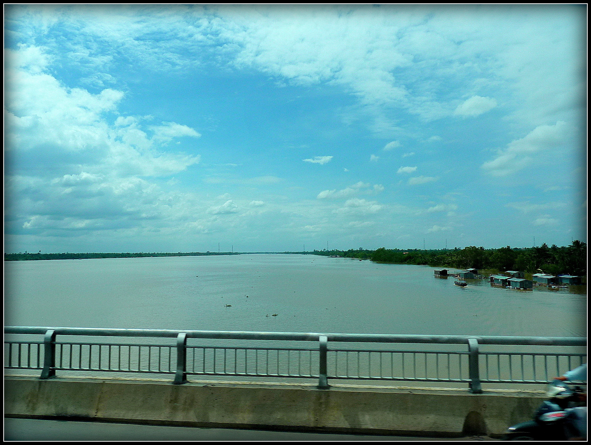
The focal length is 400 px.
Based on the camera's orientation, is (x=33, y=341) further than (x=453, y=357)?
No

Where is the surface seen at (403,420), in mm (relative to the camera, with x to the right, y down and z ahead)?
(1611, 2954, 5883)

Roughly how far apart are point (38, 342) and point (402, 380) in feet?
21.5

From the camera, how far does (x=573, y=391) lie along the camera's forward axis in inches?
192

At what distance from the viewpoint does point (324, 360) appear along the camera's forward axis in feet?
21.3

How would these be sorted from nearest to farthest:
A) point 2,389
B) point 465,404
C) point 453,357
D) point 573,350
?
1. point 2,389
2. point 465,404
3. point 573,350
4. point 453,357

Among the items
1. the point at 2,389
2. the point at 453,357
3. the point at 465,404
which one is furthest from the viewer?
the point at 453,357

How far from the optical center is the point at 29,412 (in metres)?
6.36

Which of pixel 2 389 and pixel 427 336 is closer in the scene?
pixel 2 389

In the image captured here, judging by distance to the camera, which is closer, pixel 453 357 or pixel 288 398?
pixel 288 398

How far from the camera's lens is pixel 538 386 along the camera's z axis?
10.1 m

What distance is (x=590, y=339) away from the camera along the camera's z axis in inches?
185

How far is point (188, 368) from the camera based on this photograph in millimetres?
19953

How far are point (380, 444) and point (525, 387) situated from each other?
13420mm

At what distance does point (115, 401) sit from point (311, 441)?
10.6ft

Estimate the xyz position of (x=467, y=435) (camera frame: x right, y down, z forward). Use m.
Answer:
(2.51, 3.10, 5.75)

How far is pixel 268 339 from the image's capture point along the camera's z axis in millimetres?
6820

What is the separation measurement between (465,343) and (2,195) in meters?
6.82

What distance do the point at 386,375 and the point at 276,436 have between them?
15.3 metres

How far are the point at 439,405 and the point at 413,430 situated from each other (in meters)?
0.54

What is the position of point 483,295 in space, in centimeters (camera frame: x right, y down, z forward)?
(3208, 1247, 6738)

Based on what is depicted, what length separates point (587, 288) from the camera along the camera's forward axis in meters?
4.62

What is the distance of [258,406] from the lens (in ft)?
20.0
